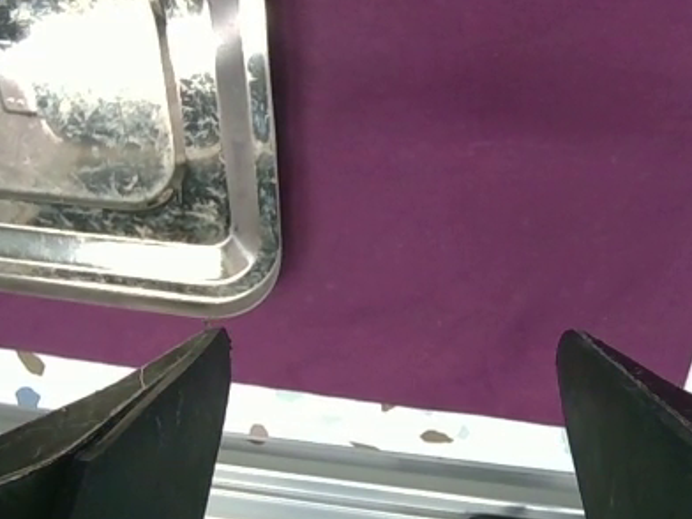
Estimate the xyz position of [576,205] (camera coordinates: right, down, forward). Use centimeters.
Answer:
(7.3, -1.7, 21.4)

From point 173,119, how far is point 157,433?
148 millimetres

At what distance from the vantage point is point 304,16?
204 mm

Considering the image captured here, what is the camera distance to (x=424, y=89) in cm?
20.6

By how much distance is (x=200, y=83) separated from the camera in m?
0.222

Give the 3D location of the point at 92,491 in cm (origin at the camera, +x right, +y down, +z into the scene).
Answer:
(-3.0, 2.7, 8.4)

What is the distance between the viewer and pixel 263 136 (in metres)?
0.223

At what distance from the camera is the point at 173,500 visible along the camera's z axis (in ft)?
0.368

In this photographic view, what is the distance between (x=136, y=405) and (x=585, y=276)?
0.548ft

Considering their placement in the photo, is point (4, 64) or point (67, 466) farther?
point (4, 64)

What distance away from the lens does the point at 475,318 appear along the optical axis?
247 mm

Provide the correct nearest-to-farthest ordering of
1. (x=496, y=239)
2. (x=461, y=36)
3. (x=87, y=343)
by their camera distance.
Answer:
(x=461, y=36), (x=496, y=239), (x=87, y=343)

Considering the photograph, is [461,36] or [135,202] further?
[135,202]

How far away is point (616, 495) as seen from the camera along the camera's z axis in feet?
0.345

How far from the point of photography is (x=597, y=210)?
0.699ft

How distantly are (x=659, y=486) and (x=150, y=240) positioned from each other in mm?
210

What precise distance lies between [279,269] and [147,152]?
6.0 cm

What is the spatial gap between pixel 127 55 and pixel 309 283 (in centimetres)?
9.7

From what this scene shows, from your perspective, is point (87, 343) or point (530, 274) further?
point (87, 343)

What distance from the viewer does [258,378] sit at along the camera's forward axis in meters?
0.289

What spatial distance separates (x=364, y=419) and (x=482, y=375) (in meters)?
0.058

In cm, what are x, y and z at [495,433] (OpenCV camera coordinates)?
(6.1, 7.1, 27.8)

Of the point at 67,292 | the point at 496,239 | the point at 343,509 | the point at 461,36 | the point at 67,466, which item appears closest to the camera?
the point at 67,466
